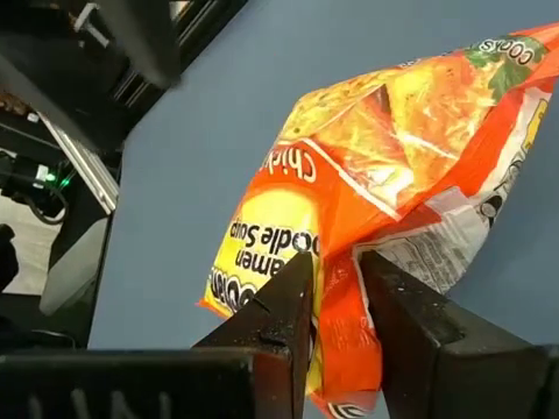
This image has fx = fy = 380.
How much distance separates the camera from the spot at pixel (469, 243)? Use cm. Tell me briefly.
Answer:
The depth is 9.1 centimeters.
I'd like to know which is nearer the camera: the spot at pixel (277, 236) or the spot at pixel (204, 240). Tell me briefly.
Answer:
The spot at pixel (277, 236) sits closer.
Report the depth value at the spot at pixel (252, 187). Use cm. Tell me briefly.
Answer:
12.5 centimeters, roughly.
Give me the range from the camera to the spot at pixel (353, 305). Use cm. Tell me briefly.
Answer:
That's 8.9 centimeters.
What's the z-distance of the spot at pixel (379, 240) from the camera? Use cm. Tell me briefly.
Answer:
I'd say 9.2 centimeters.
How much is the distance from the spot at pixel (379, 240) to the spot at pixel (252, 187)? Use cm. Tell me briefly.
Answer:
roughly 4.9 centimeters
the depth at the spot at pixel (234, 155)? Use cm. Tell me briefly.
Answer:
I'd estimate 26.2 centimeters.
